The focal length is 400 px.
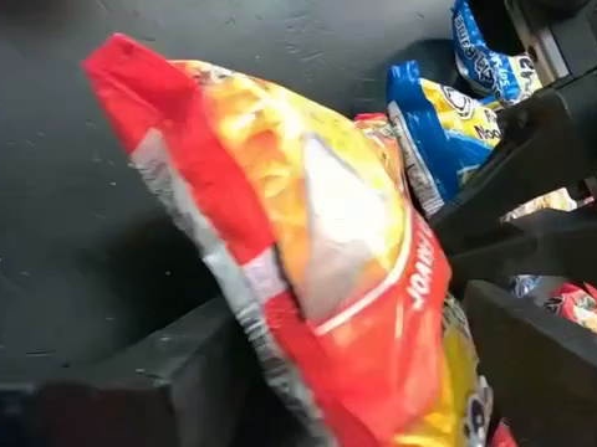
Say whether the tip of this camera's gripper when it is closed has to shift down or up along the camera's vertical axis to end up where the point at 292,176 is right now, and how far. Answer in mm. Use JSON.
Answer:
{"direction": "up", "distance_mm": 29}

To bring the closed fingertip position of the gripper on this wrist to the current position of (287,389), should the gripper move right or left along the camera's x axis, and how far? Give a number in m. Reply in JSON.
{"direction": "left", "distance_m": 0.020}

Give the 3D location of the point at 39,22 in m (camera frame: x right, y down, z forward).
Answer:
(-0.079, -0.062, 0.130)

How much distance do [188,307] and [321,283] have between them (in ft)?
0.192

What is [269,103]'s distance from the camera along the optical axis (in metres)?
0.082

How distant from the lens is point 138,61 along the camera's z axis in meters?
0.080

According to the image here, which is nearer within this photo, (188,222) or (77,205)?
(188,222)

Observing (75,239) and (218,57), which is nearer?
(75,239)

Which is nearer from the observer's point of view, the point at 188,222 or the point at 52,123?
the point at 188,222

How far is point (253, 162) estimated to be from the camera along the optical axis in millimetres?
77

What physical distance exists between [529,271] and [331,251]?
94mm

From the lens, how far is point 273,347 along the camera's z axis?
0.256 feet

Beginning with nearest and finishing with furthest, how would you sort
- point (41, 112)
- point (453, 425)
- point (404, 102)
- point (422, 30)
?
point (453, 425) < point (41, 112) < point (404, 102) < point (422, 30)

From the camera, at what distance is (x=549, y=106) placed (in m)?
0.116

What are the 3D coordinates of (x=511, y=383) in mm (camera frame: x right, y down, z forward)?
(45, 34, 81)

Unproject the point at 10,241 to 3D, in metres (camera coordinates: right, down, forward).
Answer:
(-0.071, 0.004, 0.104)

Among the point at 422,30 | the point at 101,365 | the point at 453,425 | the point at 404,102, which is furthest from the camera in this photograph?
the point at 422,30

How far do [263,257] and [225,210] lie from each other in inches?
0.45

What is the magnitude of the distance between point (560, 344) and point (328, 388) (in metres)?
0.042

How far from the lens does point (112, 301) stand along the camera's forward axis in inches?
4.36

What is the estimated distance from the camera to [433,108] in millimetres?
157

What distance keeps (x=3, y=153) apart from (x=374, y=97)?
17.0cm

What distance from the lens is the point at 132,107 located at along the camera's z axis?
0.269 feet

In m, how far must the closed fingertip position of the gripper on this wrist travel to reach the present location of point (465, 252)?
0.057

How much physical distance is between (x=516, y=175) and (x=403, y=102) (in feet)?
0.181

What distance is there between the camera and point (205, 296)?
0.410 feet

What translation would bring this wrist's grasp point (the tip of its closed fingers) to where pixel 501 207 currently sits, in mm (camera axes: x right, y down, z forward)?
(53, -26, 27)
